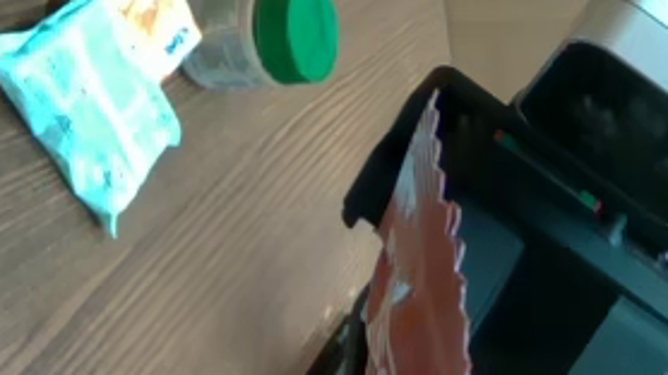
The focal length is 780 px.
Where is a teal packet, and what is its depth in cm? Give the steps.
Location: (97, 111)
Endpoints: (40, 141), (140, 73)
Size in pixels = √((140 − 40)² + (141 − 73)²) = 121 px
Real size ≈ 6.2 cm
Distance from the camera = focal length × real size / size in pixels = 780 × 6.2 / 121 = 40.0 cm
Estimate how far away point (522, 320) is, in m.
0.186
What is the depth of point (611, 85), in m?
0.144
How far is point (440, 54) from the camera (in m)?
0.947
